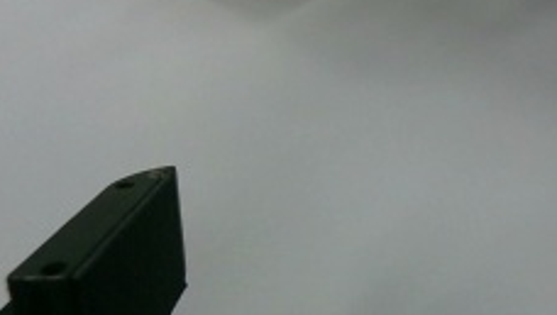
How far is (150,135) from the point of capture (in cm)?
24.5

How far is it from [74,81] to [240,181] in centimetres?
10.6

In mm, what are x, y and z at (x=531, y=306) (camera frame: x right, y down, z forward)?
(91, 54, 180)

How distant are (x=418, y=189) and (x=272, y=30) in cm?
12.8

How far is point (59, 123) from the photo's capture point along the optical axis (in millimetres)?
253

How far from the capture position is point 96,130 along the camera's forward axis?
248 mm

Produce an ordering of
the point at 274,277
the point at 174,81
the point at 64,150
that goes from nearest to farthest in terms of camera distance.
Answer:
the point at 274,277 → the point at 64,150 → the point at 174,81

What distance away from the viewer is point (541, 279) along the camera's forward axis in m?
0.186

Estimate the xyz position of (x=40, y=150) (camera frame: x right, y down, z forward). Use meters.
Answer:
(-0.102, -0.003, 0.242)

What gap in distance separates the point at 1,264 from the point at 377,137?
0.156 m

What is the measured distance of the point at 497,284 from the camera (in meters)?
0.187

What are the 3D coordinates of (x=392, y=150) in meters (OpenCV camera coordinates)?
(0.051, -0.003, 0.232)

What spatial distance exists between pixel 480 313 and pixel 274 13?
0.198 metres

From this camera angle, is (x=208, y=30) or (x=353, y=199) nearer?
(x=353, y=199)

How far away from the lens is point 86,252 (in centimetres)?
7.3

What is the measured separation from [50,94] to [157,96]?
0.051 meters

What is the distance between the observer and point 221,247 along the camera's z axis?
205mm

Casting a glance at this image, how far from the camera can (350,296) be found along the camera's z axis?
0.188m

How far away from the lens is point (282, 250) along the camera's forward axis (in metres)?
0.202

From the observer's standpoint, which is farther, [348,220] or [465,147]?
[465,147]

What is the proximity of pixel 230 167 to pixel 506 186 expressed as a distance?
0.118 metres

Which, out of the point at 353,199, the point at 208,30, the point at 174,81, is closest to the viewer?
the point at 353,199

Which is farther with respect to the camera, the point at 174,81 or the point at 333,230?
the point at 174,81
